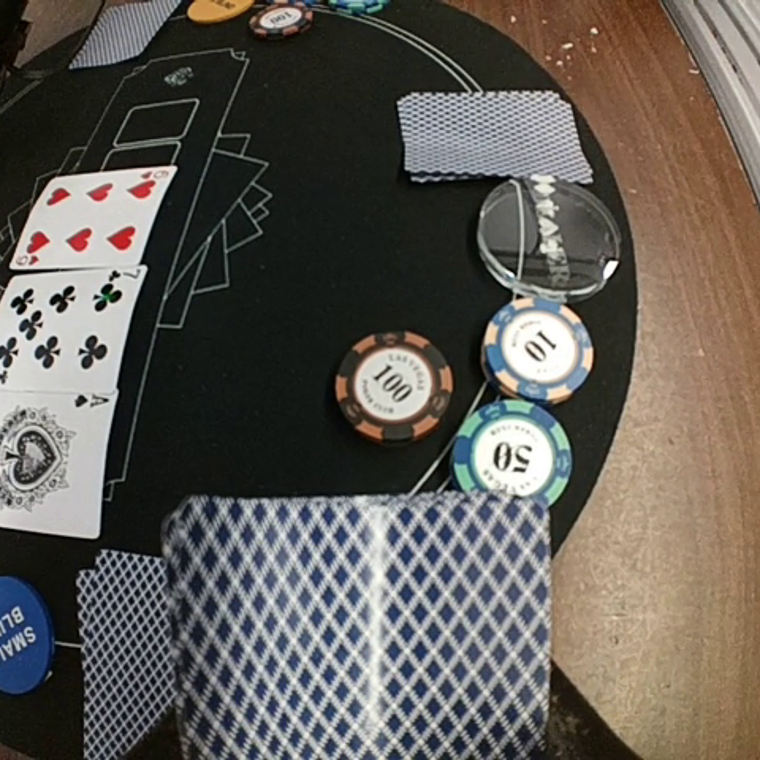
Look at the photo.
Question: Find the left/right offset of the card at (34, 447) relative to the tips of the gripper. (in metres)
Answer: left by 0.146 m

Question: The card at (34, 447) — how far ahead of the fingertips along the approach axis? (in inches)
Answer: 4.0 in

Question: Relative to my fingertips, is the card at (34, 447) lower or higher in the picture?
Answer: higher

